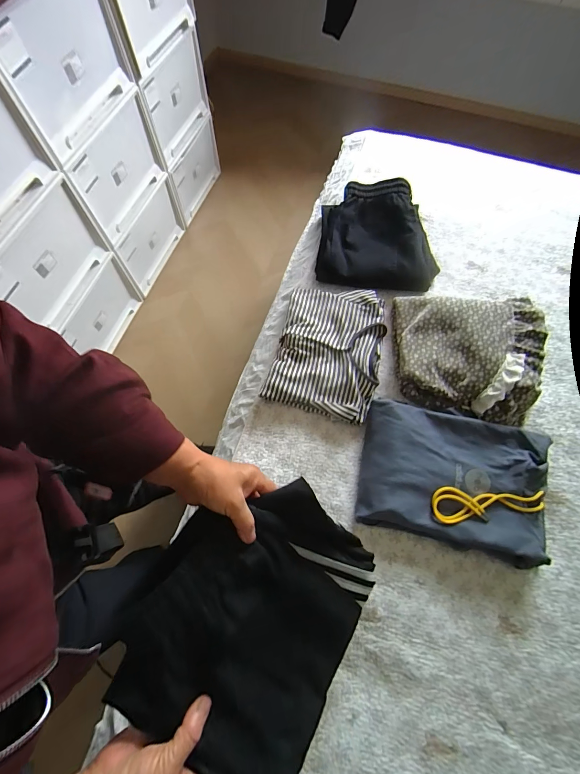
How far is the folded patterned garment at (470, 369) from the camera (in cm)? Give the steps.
Edges: (395, 357), (545, 357)
Physical size ~ 31.3 cm
Apparent size = 545 - 395 = 150 px
Focal length ~ 320 px
Depth = focal length * physical size / apparent size = 320 * 31.3 / 150 = 66.8 cm
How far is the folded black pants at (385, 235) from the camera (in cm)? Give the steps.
Edges: (315, 267), (439, 267)
Physical size ~ 30.5 cm
Apparent size = 439 - 315 = 124 px
Depth = focal length * physical size / apparent size = 320 * 30.5 / 124 = 78.7 cm
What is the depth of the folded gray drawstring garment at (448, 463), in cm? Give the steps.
Edges: (359, 463), (543, 503)
Physical size ~ 34.4 cm
Apparent size = sqrt((543 - 359)**2 + (503 - 463)**2) = 188 px
Depth = focal length * physical size / apparent size = 320 * 34.4 / 188 = 58.6 cm
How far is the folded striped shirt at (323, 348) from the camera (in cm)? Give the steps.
Edges: (356, 290), (323, 415)
Physical size ~ 27.3 cm
Apparent size = sqrt((356 - 323)**2 + (415 - 290)**2) = 129 px
Depth = focal length * physical size / apparent size = 320 * 27.3 / 129 = 67.7 cm
